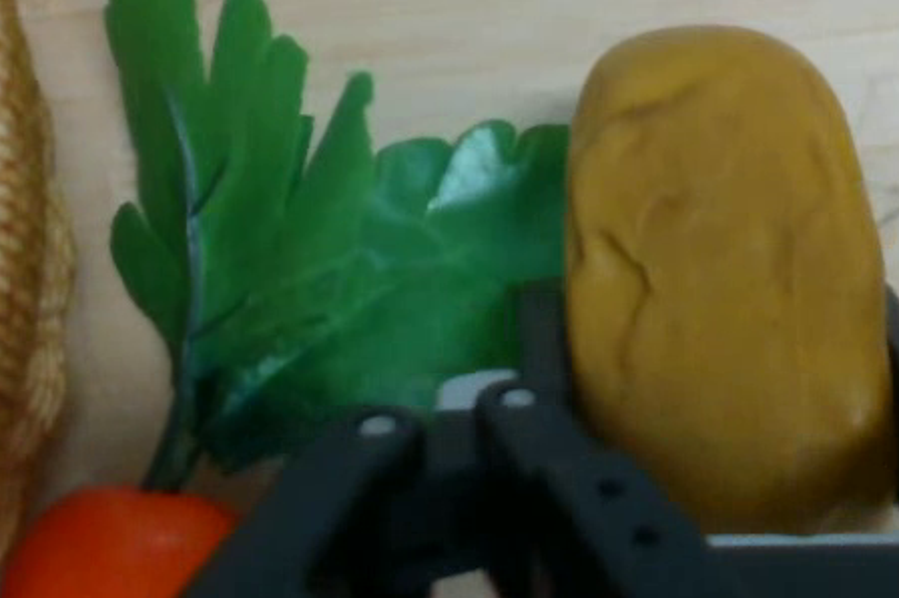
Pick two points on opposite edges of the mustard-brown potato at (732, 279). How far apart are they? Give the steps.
Real size: about 4.3 cm
Edge pixels: (567, 292), (883, 269)
Apparent size = sqrt((883 - 567)^2 + (292 - 269)^2) = 317 px
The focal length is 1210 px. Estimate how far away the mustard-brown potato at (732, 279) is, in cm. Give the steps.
Depth = focal length * real size / apparent size = 1210 * 4.3 / 317 = 16.4 cm
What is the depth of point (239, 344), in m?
0.202
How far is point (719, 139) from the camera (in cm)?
17.2
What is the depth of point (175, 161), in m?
0.214
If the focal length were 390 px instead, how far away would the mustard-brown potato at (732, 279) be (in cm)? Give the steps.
Depth = focal length * real size / apparent size = 390 * 4.3 / 317 = 5.3 cm
